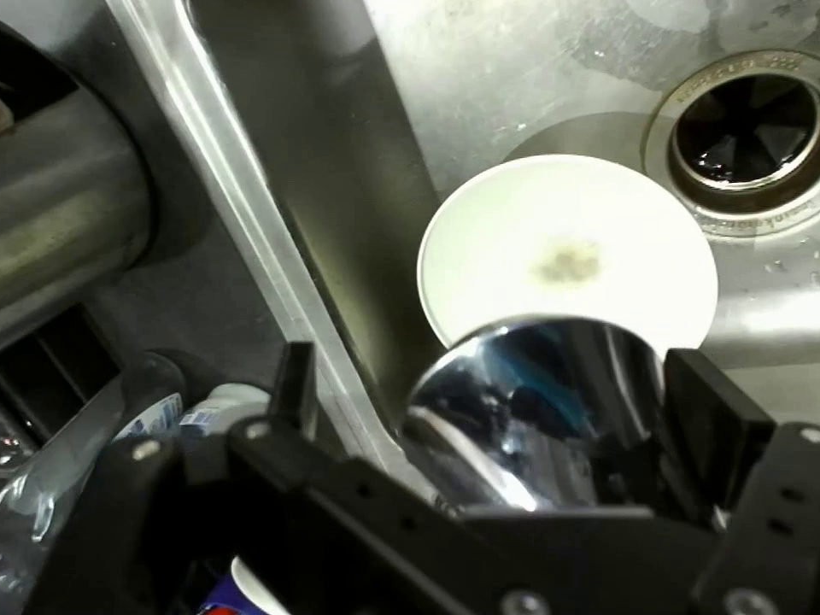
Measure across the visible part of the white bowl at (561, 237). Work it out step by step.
Physical size ≈ 16.7 cm
Opposite edges: (421, 246), (713, 259)
Size in pixels = √((713 - 421)² + (259 - 246)²) = 292 px
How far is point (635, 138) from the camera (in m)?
0.397
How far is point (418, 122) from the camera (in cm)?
43.2
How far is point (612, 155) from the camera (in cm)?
40.8
